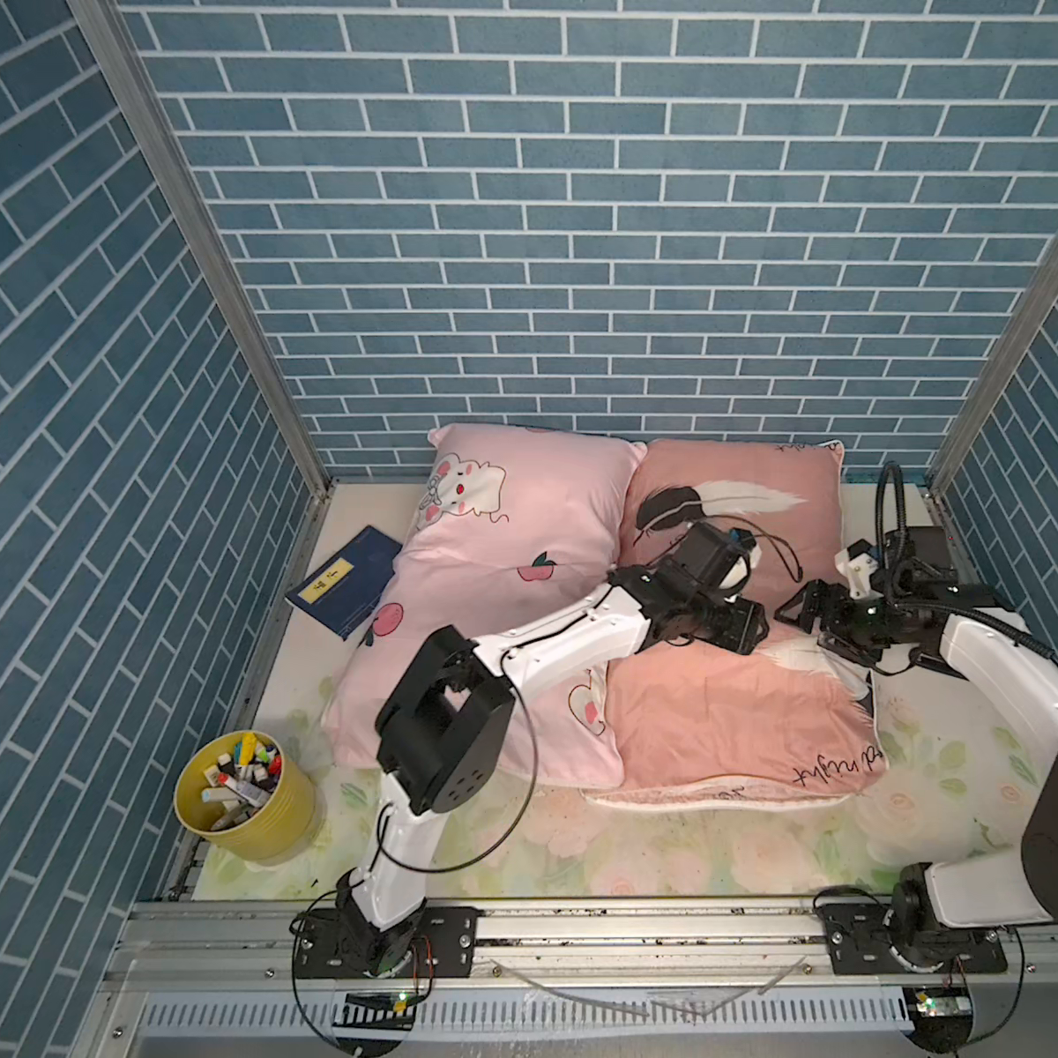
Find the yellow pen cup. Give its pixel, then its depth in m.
(242, 791), 0.732 m
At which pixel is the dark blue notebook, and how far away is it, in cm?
(345, 592), 106.1 cm
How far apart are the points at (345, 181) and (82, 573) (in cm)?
57.6
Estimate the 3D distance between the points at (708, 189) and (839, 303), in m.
0.277
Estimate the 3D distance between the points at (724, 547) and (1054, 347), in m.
0.665
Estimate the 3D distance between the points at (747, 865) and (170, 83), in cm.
117.4
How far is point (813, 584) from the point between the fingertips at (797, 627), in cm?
9.9
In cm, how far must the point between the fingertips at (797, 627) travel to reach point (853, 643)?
10.4
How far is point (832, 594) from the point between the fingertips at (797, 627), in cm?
11.1
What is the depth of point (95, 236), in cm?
71.9
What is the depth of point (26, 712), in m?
0.632
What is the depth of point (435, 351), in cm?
105.7
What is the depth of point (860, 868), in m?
0.814
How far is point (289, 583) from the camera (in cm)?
114.5
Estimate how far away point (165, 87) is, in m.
0.774
